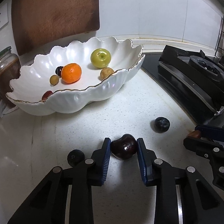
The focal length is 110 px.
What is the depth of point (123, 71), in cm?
11.1
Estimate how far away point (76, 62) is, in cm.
27.1
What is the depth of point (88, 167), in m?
0.07
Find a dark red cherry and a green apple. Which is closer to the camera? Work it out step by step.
Dark red cherry: at (124, 149), depth ≈ 10.7 cm
Green apple: at (100, 58), depth ≈ 21.6 cm
Compare the depths: 10.7 < 21.6
Closer: dark red cherry
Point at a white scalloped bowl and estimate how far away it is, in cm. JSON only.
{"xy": [82, 100], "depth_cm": 11.8}
